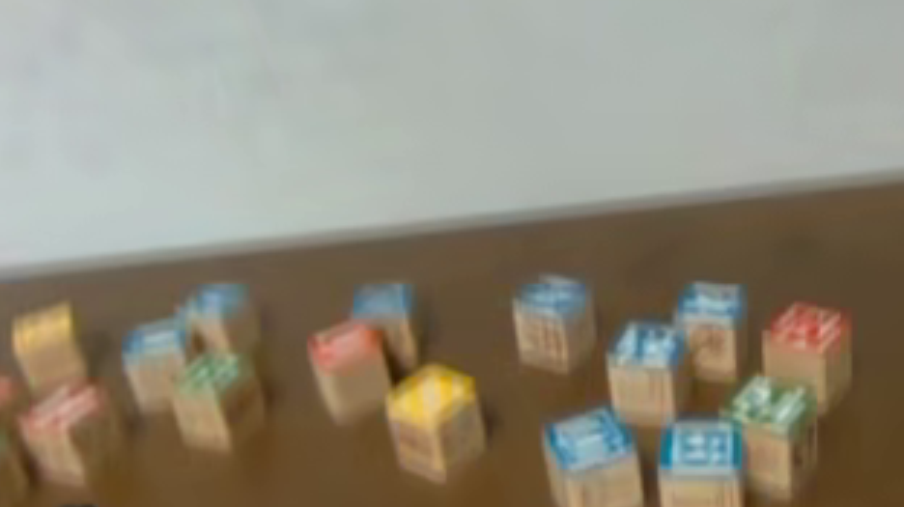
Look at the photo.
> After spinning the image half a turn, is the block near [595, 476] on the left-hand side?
Yes.
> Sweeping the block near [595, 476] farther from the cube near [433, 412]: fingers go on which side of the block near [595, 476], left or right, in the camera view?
Left.
